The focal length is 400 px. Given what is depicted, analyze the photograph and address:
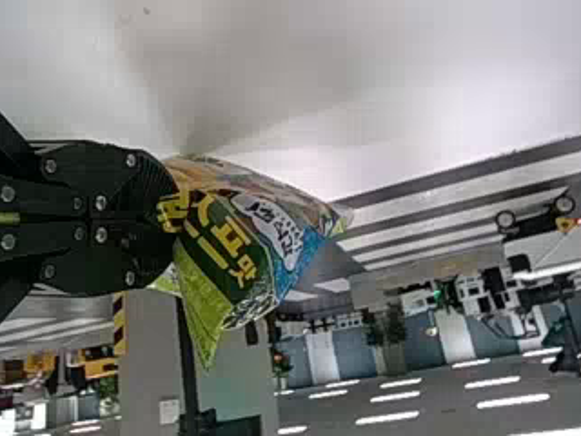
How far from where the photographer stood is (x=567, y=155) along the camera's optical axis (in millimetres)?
2740

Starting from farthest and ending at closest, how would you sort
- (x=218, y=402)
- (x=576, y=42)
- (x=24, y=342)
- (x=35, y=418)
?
1. (x=35, y=418)
2. (x=24, y=342)
3. (x=218, y=402)
4. (x=576, y=42)

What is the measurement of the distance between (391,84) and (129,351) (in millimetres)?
2510

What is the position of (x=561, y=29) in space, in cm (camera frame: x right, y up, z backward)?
(20.6, 14.3, -28.9)

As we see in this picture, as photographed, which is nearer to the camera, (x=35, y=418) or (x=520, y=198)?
(x=520, y=198)

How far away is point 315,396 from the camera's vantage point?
11861mm

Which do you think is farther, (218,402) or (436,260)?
(436,260)

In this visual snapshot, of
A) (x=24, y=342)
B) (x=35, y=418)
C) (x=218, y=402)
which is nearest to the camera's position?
(x=218, y=402)

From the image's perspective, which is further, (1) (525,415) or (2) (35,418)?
(2) (35,418)

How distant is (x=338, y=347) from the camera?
47.058 feet

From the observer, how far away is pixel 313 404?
1083.1 cm

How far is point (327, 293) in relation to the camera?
8369 mm

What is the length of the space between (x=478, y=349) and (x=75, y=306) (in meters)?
12.30

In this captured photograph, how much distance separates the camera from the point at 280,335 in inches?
413.59

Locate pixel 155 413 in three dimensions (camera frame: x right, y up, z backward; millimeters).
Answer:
(-765, -1108, -2251)

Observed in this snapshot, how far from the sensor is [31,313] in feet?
16.43

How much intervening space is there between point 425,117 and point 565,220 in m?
4.15

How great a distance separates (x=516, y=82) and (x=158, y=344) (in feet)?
7.89

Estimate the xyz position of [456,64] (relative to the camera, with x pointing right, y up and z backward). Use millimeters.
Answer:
(134, 123, -311)

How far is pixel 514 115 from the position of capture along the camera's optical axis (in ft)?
1.33

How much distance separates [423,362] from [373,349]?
1.76m

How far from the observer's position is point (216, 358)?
2.28 metres

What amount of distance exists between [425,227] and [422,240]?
63.6cm
